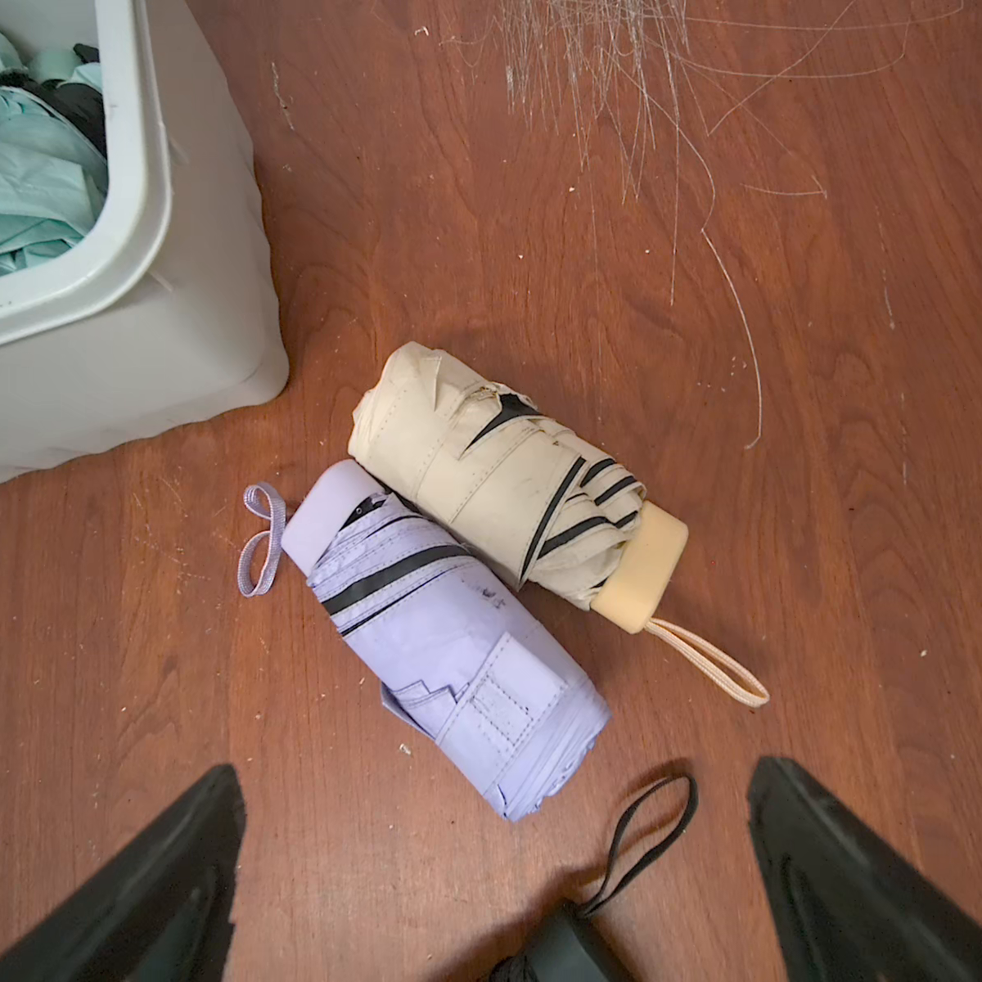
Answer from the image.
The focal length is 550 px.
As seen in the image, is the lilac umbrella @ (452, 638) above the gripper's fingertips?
Yes.
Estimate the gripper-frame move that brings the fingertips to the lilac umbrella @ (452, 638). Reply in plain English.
In the end effector's own frame, reaching the lilac umbrella @ (452, 638) takes a move of 2.5 cm left, 6.3 cm down and 11.0 cm forward.
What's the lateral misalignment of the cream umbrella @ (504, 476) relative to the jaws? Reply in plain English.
Lining my fingers up with the cream umbrella @ (504, 476) takes a sideways move of 0.4 cm left.
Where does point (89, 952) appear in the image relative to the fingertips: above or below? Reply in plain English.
Point (89, 952) appears below the fingertips in the image.
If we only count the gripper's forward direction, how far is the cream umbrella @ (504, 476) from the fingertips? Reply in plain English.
The approach-axis offset between the TCP and the cream umbrella @ (504, 476) is 14.7 cm.
